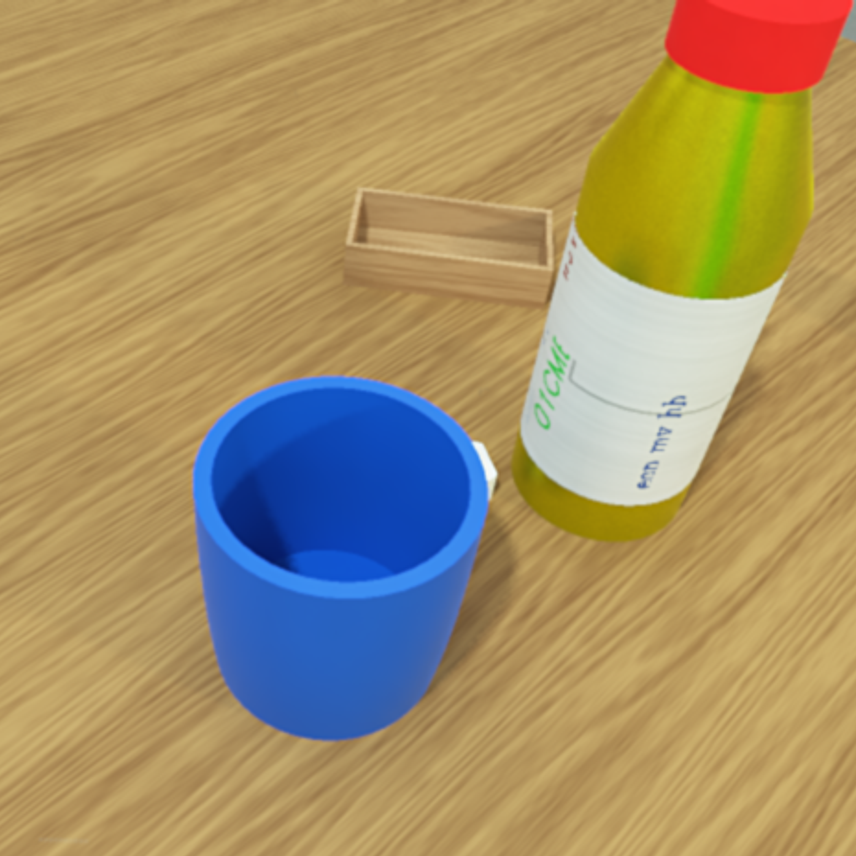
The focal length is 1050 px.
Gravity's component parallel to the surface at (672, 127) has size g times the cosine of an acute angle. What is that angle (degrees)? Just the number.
21
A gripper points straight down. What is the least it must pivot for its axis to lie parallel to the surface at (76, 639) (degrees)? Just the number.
90
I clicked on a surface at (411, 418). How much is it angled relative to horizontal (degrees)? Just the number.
89
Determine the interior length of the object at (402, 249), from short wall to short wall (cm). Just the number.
6.2
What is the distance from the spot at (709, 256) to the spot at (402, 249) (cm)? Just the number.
13.5
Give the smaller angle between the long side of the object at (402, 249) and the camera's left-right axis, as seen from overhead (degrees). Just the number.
4
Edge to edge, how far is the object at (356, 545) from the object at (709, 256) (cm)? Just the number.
4.0
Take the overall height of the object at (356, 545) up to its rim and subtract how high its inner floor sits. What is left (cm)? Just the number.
5.3
